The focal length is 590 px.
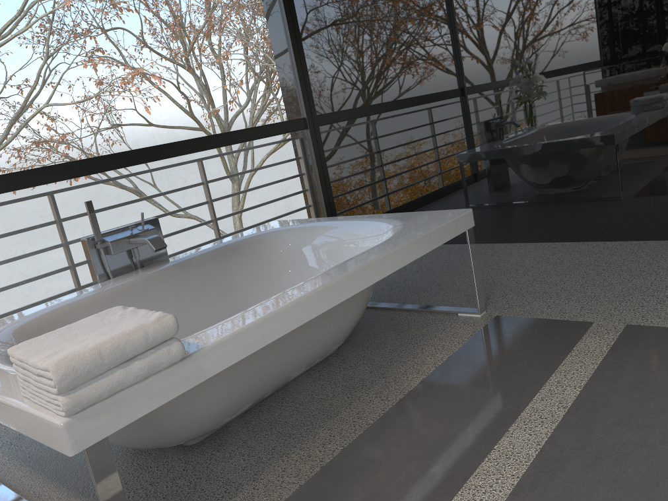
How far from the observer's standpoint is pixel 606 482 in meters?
1.49

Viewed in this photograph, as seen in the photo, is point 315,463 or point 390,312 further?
point 390,312

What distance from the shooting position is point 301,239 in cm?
312

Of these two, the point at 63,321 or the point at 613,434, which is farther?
the point at 63,321

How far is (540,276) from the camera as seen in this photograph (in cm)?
312

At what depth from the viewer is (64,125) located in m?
4.61

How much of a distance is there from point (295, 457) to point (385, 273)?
72 cm

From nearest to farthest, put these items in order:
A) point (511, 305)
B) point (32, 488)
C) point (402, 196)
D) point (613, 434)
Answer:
point (613, 434), point (32, 488), point (511, 305), point (402, 196)

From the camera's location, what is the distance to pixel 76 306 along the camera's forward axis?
2.46 m

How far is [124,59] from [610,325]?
16.3 meters

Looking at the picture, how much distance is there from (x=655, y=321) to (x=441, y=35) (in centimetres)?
227

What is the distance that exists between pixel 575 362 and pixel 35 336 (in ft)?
6.68

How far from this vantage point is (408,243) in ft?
7.49

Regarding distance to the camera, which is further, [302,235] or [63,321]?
[302,235]

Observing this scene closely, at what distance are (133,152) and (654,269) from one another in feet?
9.58

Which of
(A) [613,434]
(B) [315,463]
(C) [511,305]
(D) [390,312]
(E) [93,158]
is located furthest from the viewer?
(E) [93,158]

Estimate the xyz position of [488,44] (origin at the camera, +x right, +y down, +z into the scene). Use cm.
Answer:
(95, -127, 359)

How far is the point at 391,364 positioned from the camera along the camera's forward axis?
2428mm

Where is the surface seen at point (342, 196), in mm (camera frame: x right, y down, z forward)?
(71, -434, 4686)

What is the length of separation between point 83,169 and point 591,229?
117 inches

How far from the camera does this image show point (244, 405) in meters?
2.14

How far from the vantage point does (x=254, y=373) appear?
2048 mm

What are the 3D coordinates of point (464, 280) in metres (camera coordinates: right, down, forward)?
(0.74, 0.17, 3.31)
